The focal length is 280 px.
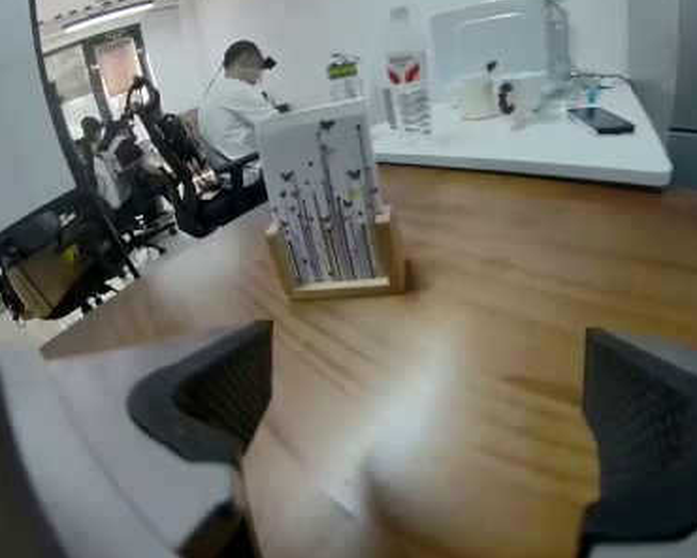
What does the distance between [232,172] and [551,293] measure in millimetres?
1394

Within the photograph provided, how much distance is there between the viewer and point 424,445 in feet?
0.47

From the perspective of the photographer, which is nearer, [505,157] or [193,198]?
[505,157]

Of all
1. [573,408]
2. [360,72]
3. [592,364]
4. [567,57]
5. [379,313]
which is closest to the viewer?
[592,364]

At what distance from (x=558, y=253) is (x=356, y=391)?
18.8 centimetres

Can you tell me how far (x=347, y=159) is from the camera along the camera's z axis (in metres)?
0.20

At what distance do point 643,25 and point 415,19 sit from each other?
1.20m

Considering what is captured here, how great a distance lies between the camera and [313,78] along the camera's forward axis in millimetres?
2031

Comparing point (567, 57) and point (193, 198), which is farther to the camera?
point (193, 198)

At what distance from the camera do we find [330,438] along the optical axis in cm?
16.5

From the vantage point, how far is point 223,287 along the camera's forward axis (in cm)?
31.7

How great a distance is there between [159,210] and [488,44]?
3226 millimetres

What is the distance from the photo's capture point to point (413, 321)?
0.21 meters

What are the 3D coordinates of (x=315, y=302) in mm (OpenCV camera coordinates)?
(-28, 20, 256)

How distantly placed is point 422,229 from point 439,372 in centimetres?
16.1

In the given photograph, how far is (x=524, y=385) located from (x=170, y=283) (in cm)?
38.6

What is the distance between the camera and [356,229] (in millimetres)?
221

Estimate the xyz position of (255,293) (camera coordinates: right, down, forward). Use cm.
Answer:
(-9.1, 1.6, 29.2)

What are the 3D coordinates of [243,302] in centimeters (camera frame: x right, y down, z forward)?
(-10.0, 2.5, 28.5)

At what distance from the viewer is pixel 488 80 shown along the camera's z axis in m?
0.42

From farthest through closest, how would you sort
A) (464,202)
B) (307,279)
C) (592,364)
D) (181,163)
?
(181,163) > (464,202) > (307,279) > (592,364)

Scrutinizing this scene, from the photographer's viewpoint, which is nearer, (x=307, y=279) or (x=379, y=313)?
(x=379, y=313)

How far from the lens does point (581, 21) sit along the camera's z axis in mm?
574
